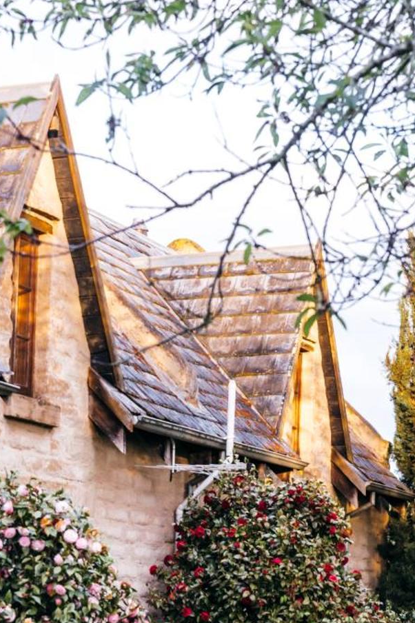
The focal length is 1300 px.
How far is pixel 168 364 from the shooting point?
15.6 m

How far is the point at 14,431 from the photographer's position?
38.7 ft

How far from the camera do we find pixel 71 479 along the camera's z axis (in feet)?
41.5

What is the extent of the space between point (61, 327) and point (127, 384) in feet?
4.35

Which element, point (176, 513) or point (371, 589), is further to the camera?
point (371, 589)

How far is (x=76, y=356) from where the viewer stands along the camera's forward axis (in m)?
12.8

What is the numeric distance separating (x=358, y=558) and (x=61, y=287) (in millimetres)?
8805

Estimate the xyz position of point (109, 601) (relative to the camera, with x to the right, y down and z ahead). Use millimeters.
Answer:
(-810, 2388, 10655)

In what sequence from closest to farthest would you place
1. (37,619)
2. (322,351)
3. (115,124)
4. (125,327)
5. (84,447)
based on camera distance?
(115,124), (37,619), (84,447), (125,327), (322,351)

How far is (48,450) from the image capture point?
40.3ft

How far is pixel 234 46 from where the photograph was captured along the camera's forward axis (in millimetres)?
4906

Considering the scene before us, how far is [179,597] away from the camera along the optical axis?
13.8 m

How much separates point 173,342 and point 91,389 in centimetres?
397

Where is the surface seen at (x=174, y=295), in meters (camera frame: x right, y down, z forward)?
(-0.48, -0.22, 18.88)

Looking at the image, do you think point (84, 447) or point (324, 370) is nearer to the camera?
point (84, 447)

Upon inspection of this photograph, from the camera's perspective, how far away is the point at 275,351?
18149 mm

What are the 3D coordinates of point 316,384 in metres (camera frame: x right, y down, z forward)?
(1.57, 1.05, 18.81)

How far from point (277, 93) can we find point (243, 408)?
11.9m

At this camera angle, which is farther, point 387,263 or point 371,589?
point 371,589

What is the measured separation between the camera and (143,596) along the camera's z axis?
45.6 feet

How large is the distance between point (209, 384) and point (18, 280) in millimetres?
5046

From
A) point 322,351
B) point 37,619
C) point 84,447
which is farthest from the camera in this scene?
point 322,351

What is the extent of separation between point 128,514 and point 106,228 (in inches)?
224
